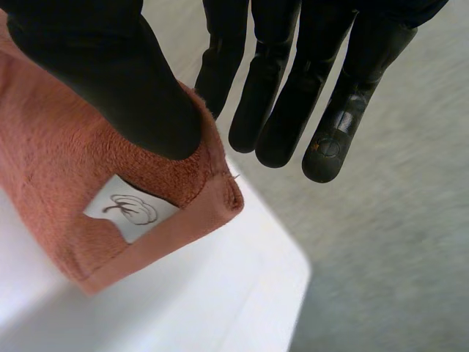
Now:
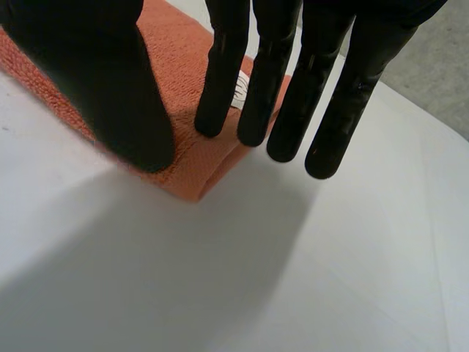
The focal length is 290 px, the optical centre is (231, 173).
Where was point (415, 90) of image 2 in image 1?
[287, 221]
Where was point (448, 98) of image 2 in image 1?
[305, 234]
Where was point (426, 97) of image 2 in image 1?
[293, 228]
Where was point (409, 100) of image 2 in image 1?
[282, 227]
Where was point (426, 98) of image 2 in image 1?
[293, 229]
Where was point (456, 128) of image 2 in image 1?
[307, 254]
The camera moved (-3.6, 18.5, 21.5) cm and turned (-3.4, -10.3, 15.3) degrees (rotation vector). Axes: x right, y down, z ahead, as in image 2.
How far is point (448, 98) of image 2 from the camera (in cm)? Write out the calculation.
Same point in image 1: (305, 234)
Lens distortion: small
Without the rotation = (305, 234) rotated by (3.4, 10.3, -15.3) degrees = (375, 190)
Shift in y = 190 − 98 = 92 px
Pixels from centre = 190 − 173 = 17 px
Depth = (focal length × move down − pixels from centre × move ahead) / shift = (290 × 18.5 − 17 × 21.5) / 92 = (5365 − 365.5) / 92 = 4999.5 / 92 = 54.3 cm
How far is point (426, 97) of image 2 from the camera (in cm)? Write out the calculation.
Same point in image 1: (293, 228)
Lens distortion: small
Without the rotation = (293, 228) rotated by (3.4, 10.3, -15.3) degrees = (360, 187)
Shift in y = 187 − 97 = 90 px
Pixels from centre = 187 − 173 = 14 px
Depth = (focal length × move down − pixels from centre × move ahead) / shift = (290 × 18.5 − 14 × 21.5) / 90 = (5365 − 301) / 90 = 5064 / 90 = 56.3 cm
